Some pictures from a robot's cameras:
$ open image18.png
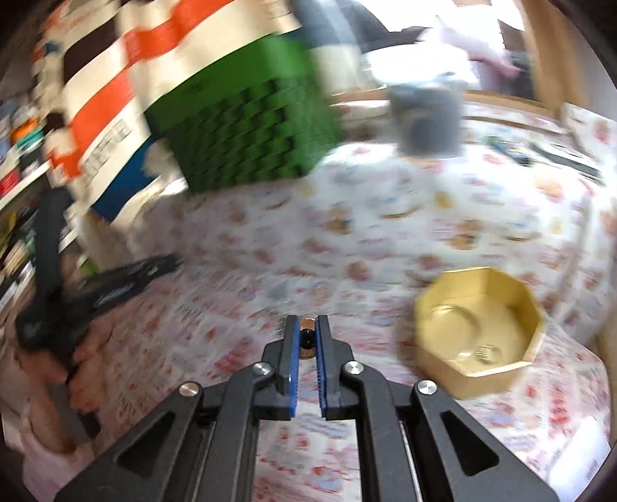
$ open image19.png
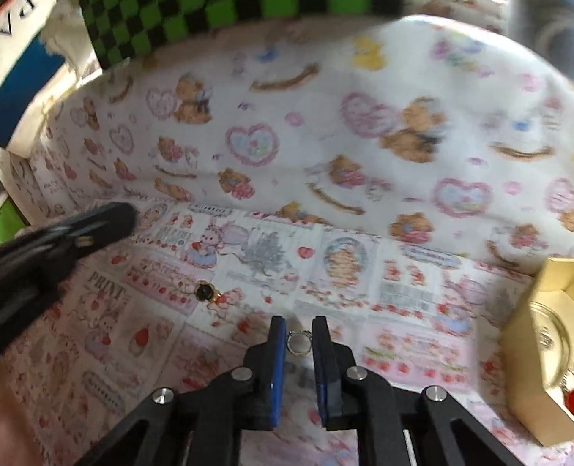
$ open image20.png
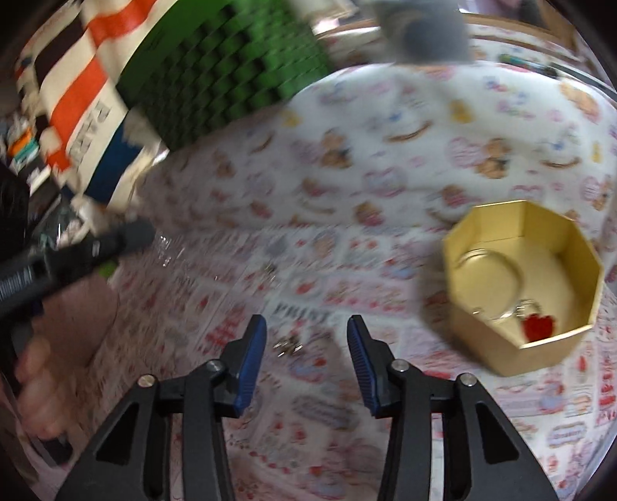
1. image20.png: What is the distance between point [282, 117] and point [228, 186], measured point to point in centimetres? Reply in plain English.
approx 12.3 centimeters
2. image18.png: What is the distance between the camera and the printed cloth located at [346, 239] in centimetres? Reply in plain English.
25.1 centimeters or so.
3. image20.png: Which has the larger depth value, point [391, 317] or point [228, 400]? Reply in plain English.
The farther one is point [391, 317].
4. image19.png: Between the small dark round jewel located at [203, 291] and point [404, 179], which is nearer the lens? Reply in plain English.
Point [404, 179] is the nearer one.
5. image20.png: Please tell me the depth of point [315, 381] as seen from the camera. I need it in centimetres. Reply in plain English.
Roughly 14.1 centimeters from the viewpoint.
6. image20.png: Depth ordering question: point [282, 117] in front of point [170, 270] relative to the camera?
Yes
